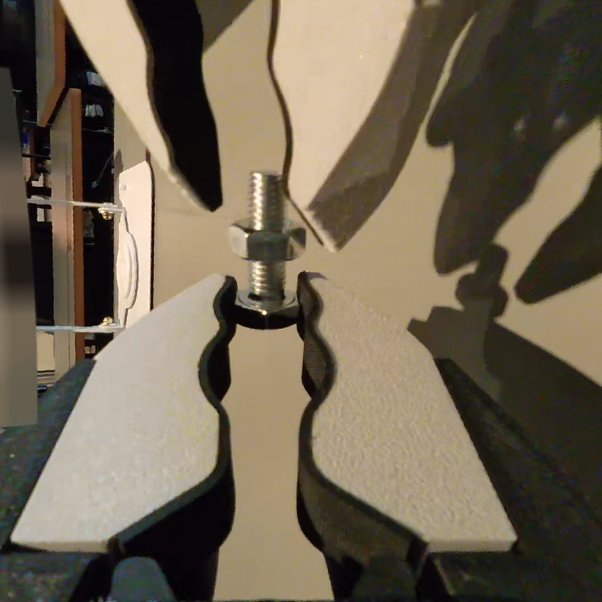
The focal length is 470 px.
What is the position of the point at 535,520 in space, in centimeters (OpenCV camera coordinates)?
(3.3, 3.1, 6.8)

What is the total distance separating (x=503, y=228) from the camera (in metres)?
0.148

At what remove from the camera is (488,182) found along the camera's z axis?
0.152 m

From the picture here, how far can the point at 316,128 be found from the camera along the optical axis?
0.263ft

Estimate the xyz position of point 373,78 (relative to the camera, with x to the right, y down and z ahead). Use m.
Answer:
(0.010, -0.032, 0.071)

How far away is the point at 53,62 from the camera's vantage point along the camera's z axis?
152.6cm

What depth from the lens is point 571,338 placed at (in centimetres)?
13.1

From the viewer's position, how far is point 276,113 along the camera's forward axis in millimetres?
259

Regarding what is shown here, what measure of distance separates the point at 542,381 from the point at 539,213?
0.154 feet

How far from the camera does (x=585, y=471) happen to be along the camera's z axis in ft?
0.418

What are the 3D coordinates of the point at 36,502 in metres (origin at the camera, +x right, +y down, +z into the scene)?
(-0.038, 0.029, 0.064)

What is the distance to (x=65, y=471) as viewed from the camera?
6.9 centimetres

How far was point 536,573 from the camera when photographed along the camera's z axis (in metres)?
0.062
